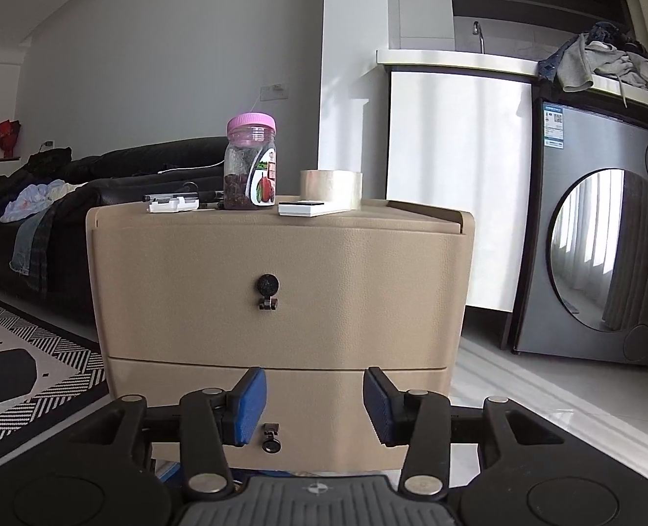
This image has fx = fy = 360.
From the viewpoint of this photo, the point at (469, 12) is 132.9 cm away.
The range from the camera to the point at (387, 323) is 37.4 cm.
Comparing how far the point at (108, 360) and the point at (565, 322) are from the camera, the farther is the point at (565, 322).
